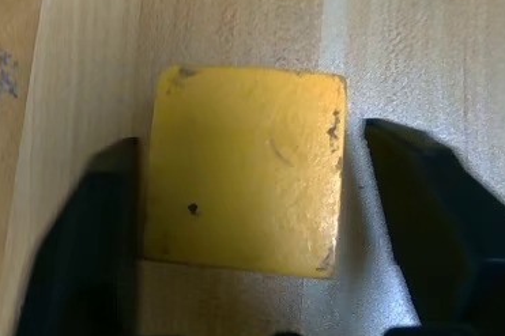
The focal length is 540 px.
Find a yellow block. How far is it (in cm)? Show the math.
Location: (244, 191)
Endpoints: (236, 269), (254, 68)
Size in the image = sqrt((254 - 236)**2 + (269 - 68)**2) = 202 px
Physical size ~ 4.1 cm
Depth = focal length * physical size / size in the image = 540 * 4.1 / 202 = 11.0 cm
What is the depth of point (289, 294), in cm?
14.0
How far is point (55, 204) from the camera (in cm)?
14.9
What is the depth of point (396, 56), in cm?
14.7
